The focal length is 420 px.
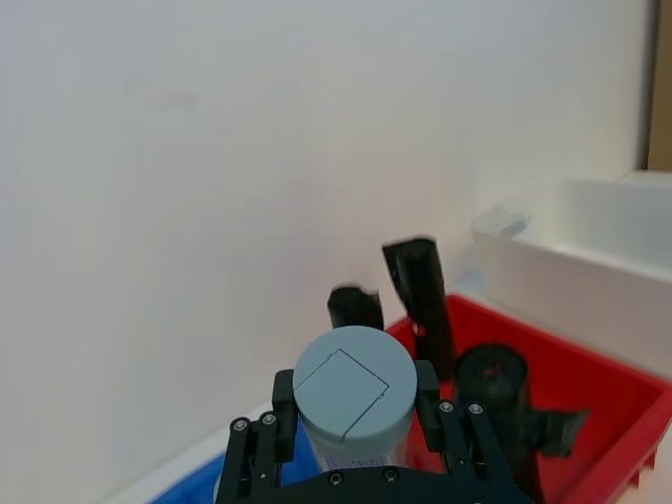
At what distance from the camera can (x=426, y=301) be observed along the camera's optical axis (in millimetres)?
419

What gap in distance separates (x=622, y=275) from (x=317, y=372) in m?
0.349

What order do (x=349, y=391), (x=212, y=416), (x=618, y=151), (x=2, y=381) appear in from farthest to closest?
(x=618, y=151), (x=212, y=416), (x=2, y=381), (x=349, y=391)

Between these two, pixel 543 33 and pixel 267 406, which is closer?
pixel 267 406

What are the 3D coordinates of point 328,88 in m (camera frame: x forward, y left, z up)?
(0.461, 0.011, 0.176)

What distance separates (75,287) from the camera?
378 mm

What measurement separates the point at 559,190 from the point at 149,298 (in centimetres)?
57.2

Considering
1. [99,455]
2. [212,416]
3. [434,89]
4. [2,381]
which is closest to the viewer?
[2,381]

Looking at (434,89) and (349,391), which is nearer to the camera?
(349,391)

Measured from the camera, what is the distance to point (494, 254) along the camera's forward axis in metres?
0.519

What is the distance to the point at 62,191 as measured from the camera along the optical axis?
1.173 ft

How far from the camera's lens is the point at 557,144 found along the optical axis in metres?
0.688

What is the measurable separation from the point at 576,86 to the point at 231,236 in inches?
24.28

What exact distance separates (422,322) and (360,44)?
0.317m

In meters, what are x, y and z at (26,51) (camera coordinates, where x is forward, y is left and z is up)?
(0.326, 0.247, 0.154)

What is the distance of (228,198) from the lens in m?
0.433

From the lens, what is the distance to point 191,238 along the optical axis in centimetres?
42.2

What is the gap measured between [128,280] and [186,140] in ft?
0.485

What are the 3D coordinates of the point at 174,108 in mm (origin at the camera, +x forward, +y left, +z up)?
(388, 154, 130)

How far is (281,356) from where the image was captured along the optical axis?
510 mm

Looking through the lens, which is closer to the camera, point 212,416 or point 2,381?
point 2,381

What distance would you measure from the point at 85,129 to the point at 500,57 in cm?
52.7

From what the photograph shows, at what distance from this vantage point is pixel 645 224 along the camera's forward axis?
533 millimetres
